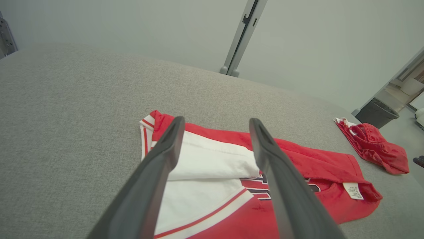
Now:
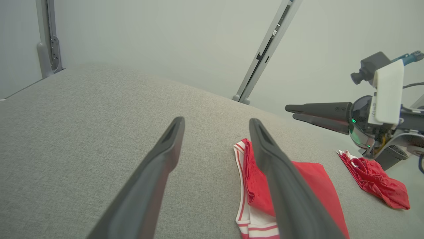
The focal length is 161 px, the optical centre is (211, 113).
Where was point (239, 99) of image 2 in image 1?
[227, 72]
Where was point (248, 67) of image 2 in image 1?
[234, 33]
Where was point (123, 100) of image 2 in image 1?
[77, 87]
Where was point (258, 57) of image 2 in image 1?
[244, 20]
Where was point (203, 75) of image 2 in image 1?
[184, 47]
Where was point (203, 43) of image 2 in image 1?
[179, 8]
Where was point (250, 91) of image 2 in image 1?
[239, 60]
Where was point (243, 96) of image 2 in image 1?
[231, 68]
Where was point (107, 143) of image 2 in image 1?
[55, 147]
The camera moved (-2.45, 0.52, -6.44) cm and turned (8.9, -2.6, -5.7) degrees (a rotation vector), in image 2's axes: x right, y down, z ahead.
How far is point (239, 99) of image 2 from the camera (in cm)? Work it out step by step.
Same point in image 1: (227, 72)
Lens distortion: small
Corrected for the turn = (227, 72) rotated by (-8.9, 2.6, 5.7) degrees = (237, 100)
Parallax in x = 237 - 239 = -2 px, too small to triangulate
Depth ≈ 99.3 cm
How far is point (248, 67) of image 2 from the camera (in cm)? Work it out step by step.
Same point in image 1: (234, 33)
Lens distortion: small
Corrected for the turn = (234, 33) rotated by (-8.9, 2.6, 5.7) degrees = (246, 64)
Parallax in y = 64 - 67 = -3 px, too small to triangulate
Depth ≈ 88.1 cm
